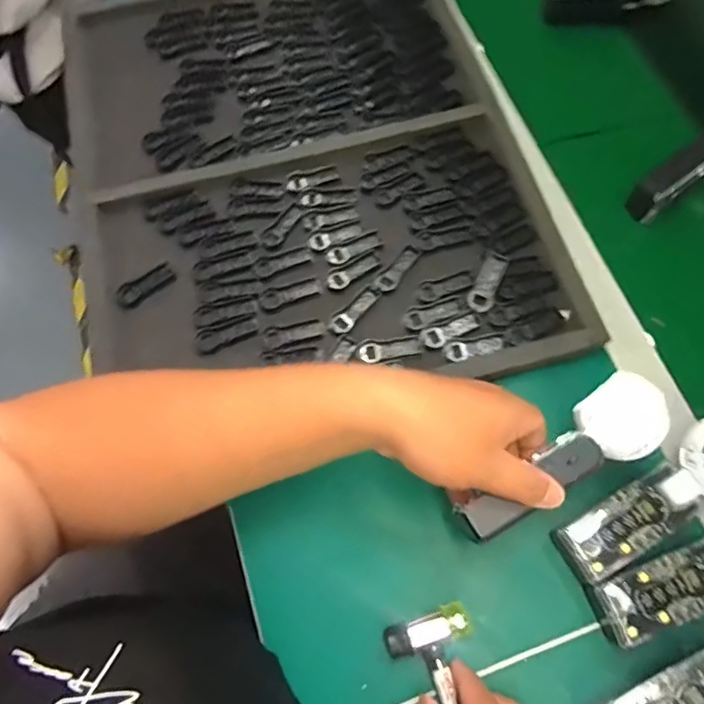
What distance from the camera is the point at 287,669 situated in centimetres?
39.6

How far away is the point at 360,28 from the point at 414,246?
0.994ft

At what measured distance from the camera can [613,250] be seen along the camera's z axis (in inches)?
23.35

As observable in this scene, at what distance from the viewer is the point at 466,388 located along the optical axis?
34.2 centimetres

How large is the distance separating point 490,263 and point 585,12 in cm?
37.3

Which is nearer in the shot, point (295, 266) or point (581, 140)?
point (295, 266)

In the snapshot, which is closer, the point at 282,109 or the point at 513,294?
the point at 513,294

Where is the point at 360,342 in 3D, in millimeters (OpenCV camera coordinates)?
(8, -8, 474)

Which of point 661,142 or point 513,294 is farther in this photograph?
point 661,142

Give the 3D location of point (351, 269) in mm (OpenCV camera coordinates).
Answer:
(0, -77, 507)

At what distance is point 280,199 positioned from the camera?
1.771 ft

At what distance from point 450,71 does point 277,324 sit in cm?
34.3

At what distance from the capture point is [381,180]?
1.777ft

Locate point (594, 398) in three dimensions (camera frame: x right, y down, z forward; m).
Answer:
(0.177, 0.034, 0.388)

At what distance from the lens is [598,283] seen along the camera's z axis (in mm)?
505

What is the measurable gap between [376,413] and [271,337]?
0.583ft

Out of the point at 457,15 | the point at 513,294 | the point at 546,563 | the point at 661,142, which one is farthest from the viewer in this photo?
the point at 457,15

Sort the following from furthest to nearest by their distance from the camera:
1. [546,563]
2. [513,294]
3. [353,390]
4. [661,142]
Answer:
[661,142] → [513,294] → [546,563] → [353,390]

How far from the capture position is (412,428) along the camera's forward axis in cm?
33.5

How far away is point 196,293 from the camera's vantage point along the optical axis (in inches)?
20.08

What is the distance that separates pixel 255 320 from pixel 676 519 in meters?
0.372

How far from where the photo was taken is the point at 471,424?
331mm

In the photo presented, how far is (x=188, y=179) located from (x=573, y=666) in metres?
0.536
